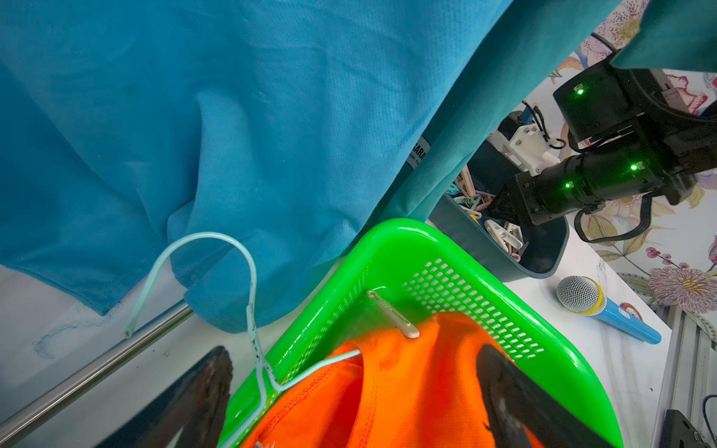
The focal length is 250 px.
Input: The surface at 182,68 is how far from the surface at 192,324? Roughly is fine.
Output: 20 centimeters
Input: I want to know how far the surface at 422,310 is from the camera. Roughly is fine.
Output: 29 centimeters
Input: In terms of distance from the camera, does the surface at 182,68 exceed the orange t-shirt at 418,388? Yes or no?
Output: No
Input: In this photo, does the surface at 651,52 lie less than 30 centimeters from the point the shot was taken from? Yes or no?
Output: Yes
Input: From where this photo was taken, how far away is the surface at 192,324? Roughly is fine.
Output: 24 centimeters
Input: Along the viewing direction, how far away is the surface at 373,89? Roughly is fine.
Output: 13 centimeters
